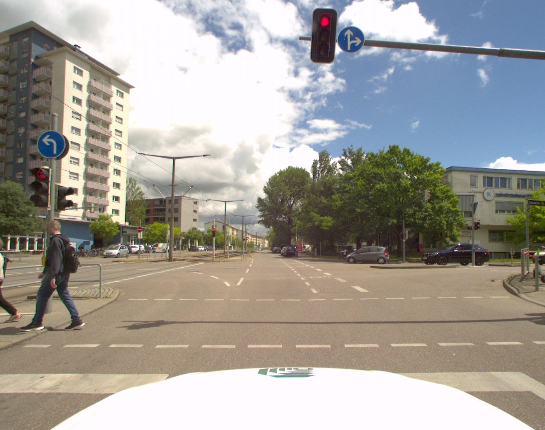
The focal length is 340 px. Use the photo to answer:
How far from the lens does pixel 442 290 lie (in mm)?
10102

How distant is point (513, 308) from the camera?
23.5 ft

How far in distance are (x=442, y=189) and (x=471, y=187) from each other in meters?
6.29

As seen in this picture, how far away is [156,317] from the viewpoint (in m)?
6.95

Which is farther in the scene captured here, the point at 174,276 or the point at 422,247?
the point at 422,247

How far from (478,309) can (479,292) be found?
2829 millimetres

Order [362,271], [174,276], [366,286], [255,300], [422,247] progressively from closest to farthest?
[255,300] → [366,286] → [174,276] → [362,271] → [422,247]

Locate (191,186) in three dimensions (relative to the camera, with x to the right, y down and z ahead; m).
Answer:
(-7.47, -2.51, 31.83)

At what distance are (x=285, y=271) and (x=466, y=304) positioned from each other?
39.0 ft

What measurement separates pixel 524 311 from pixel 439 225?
27.1 m

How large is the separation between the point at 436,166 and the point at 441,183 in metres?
7.64

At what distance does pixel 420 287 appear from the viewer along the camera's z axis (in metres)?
10.9

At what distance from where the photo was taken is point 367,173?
35452 millimetres

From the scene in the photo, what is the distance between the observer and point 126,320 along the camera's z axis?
666cm

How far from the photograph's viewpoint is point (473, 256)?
21830 millimetres

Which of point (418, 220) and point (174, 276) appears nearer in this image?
point (174, 276)

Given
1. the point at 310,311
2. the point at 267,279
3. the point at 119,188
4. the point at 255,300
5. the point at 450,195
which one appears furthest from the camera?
the point at 119,188

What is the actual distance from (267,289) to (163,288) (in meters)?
3.49

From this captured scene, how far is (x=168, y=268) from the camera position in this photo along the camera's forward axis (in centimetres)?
2253

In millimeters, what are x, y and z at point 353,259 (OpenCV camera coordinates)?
(7269, 3986, 29972)

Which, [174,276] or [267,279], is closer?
[267,279]

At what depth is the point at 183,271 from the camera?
1985 centimetres

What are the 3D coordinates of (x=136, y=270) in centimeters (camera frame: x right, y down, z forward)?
(-828, 335, 2070)
